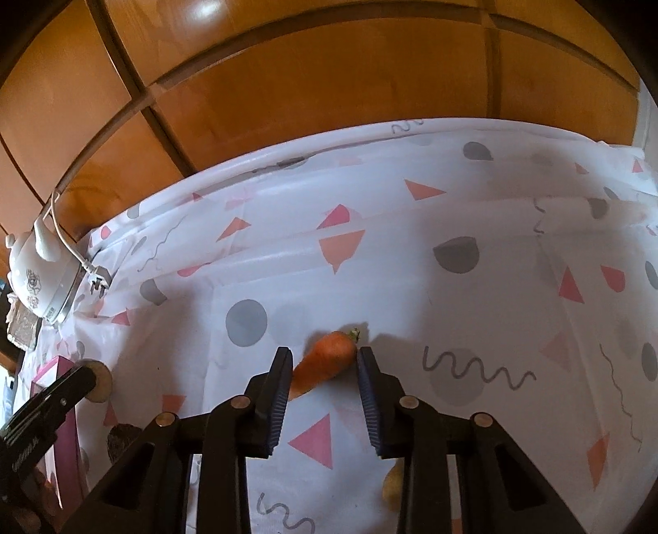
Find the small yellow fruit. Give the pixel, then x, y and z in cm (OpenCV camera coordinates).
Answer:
[393, 484], at (2.9, 8.3, 7.8)

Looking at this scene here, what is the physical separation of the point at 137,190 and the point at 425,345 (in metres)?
0.407

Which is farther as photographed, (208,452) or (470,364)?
(470,364)

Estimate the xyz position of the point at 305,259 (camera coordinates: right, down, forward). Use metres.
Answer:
(-0.011, -0.017, 0.156)

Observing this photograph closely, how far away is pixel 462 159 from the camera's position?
0.589ft

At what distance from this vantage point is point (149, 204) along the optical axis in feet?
0.841

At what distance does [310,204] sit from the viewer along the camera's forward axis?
0.649 feet

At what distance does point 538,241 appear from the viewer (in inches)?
4.79

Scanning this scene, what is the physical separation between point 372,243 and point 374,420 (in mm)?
96

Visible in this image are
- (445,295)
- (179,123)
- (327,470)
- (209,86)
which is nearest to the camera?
(327,470)

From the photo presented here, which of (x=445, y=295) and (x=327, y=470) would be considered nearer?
(x=327, y=470)

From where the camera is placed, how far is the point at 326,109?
0.216 metres

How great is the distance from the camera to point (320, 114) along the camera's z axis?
221mm

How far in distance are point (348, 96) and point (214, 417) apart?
0.278m

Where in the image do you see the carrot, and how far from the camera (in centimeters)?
[321,370], 11.6 centimeters

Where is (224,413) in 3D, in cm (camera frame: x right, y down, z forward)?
(-3.2, 4.1, 7.0)

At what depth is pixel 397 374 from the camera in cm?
12.0

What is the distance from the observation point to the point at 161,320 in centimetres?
17.7

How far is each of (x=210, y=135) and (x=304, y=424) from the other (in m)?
0.300
